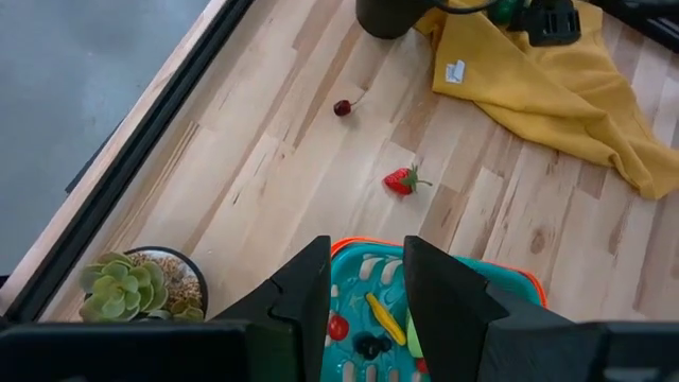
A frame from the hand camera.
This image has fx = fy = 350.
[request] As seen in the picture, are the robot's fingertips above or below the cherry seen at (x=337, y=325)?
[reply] above
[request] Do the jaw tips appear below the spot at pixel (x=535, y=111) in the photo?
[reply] yes
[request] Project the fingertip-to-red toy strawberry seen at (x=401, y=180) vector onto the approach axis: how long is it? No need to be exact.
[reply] 285 mm
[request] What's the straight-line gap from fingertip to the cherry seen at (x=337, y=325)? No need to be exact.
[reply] 285 mm
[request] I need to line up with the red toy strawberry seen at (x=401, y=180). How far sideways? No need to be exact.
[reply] 58 mm to the right
